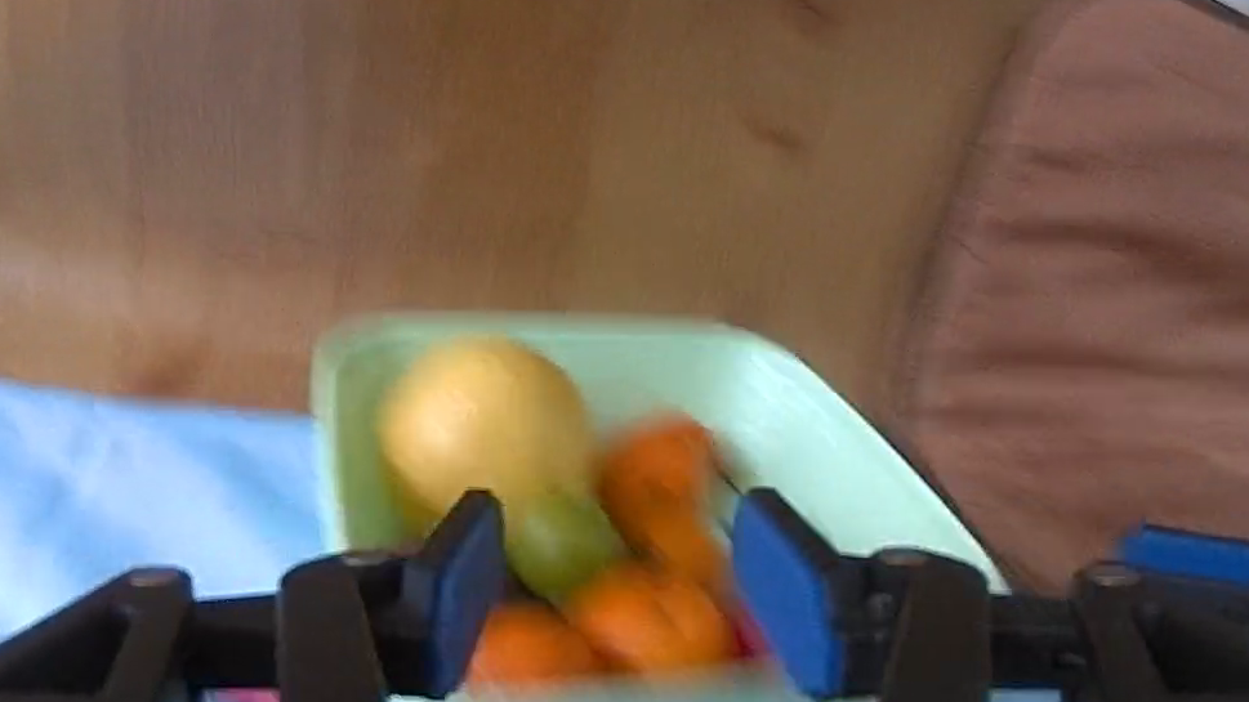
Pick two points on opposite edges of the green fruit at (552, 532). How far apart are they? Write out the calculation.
Physical size ≈ 2.5 cm
Edges: (532, 502), (586, 582)
Apparent size = sqrt((586 - 532)^2 + (582 - 502)^2) = 97 px
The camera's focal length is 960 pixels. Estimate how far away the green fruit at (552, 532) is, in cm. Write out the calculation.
Distance = focal length * physical size / apparent size = 960 * 2.5 / 97 = 24.7 cm
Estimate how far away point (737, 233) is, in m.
0.40
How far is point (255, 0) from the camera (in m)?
0.31
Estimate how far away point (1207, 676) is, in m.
0.07
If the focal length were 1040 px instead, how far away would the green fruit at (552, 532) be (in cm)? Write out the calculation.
Distance = focal length * physical size / apparent size = 1040 * 2.5 / 97 = 26.8 cm
